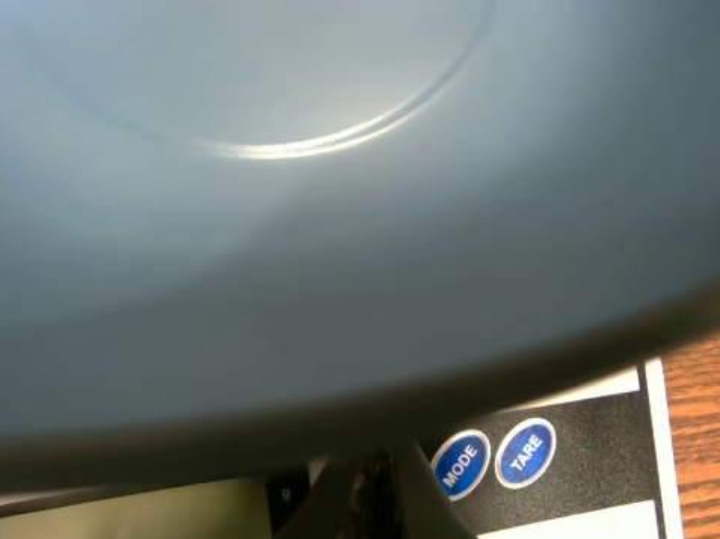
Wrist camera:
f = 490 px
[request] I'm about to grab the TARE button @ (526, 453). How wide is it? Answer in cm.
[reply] About 1.1 cm, judging by the image.
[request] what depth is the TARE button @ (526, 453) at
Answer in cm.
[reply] The TARE button @ (526, 453) sits about 10.2 cm away.
